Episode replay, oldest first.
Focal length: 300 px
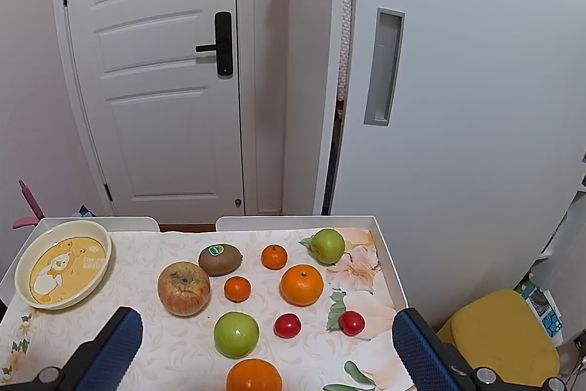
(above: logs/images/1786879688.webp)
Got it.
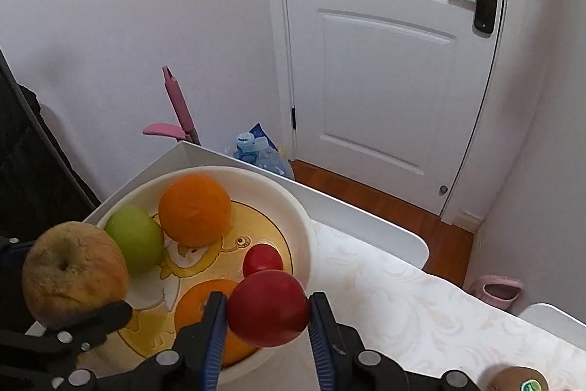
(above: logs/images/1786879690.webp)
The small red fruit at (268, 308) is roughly 3 cm across.
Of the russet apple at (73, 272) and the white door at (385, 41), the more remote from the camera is the white door.
